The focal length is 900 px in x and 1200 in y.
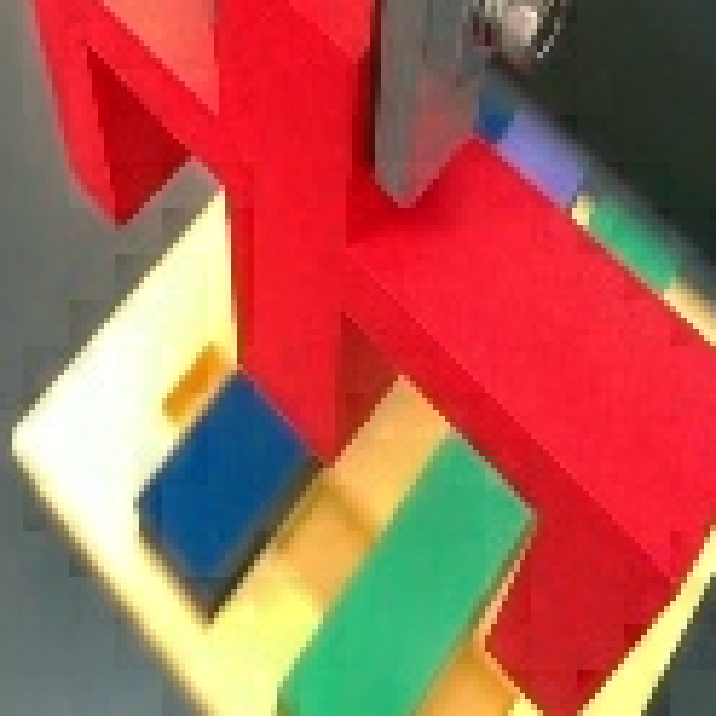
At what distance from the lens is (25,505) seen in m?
0.399

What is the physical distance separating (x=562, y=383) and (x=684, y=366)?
0.061 ft

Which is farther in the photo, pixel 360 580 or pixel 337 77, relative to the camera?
pixel 360 580

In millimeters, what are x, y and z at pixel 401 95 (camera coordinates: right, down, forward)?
(6, -28, 127)

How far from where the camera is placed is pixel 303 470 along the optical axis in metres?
0.341

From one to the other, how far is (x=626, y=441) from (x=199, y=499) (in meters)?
0.210

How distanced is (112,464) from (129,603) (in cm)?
4.1

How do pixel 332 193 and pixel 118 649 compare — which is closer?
pixel 332 193

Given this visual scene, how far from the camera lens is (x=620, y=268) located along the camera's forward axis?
149mm

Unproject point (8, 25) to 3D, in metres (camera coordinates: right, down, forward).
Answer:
(-0.198, -0.141, 0.486)

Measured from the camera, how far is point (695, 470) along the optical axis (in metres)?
0.137

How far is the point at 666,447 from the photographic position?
5.46 inches

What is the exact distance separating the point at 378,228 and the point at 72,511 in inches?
9.09

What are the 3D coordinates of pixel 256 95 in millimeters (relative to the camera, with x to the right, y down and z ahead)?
(-17, -33, 150)

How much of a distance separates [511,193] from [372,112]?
0.029 meters

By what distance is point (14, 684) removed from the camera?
37.4cm

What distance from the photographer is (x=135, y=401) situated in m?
0.362

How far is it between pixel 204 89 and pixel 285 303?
3.7 centimetres

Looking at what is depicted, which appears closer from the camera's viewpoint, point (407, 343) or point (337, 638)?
point (407, 343)

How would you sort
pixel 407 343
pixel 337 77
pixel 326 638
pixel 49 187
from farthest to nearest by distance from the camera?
pixel 49 187
pixel 326 638
pixel 407 343
pixel 337 77

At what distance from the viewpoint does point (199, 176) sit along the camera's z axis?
464mm

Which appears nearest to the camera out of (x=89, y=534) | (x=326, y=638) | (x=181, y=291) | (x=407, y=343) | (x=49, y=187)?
(x=407, y=343)

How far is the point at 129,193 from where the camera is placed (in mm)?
226
